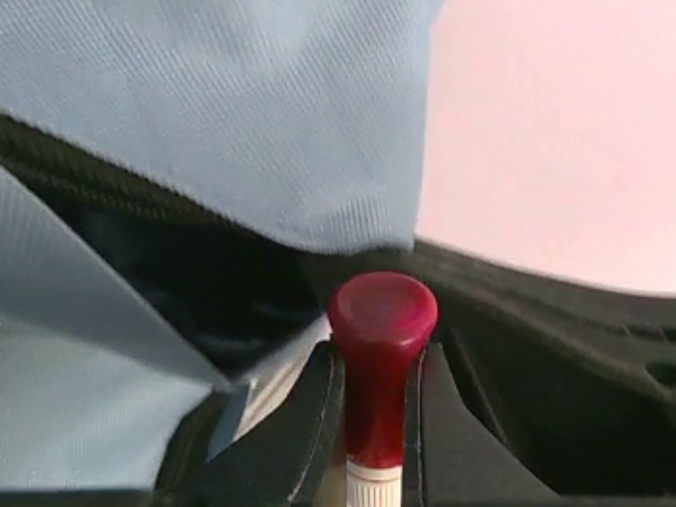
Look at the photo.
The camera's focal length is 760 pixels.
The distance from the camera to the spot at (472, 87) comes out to 0.570 meters.
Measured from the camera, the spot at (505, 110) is 0.568 meters away.
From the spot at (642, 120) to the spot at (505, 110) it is 0.101 meters.
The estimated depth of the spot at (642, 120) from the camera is 0.536 meters.
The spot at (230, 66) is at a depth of 0.148 meters.
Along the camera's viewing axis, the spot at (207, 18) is 0.144 meters out.
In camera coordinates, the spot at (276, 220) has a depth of 0.158 meters.
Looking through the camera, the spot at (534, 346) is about 0.152 meters away.
